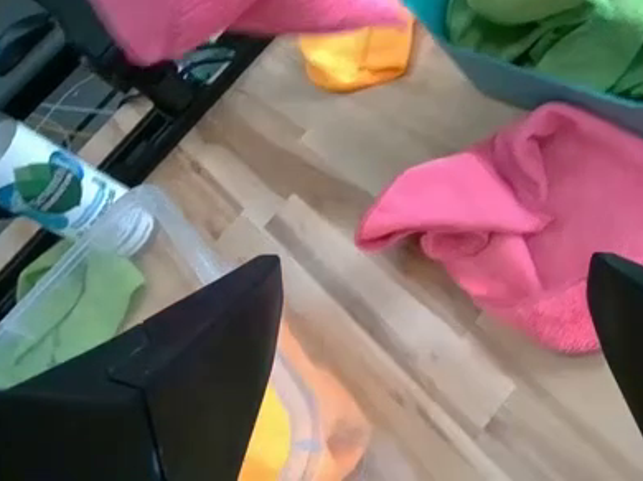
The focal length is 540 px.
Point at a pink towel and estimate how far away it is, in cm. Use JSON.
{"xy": [566, 191], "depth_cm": 38.1}
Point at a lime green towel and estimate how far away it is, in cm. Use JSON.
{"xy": [60, 315], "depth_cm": 37.4}
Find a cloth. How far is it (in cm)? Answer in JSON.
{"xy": [356, 60], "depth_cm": 55.6}
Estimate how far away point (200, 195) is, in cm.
58.8
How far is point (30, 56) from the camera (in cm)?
89.4
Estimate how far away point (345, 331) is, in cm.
41.5
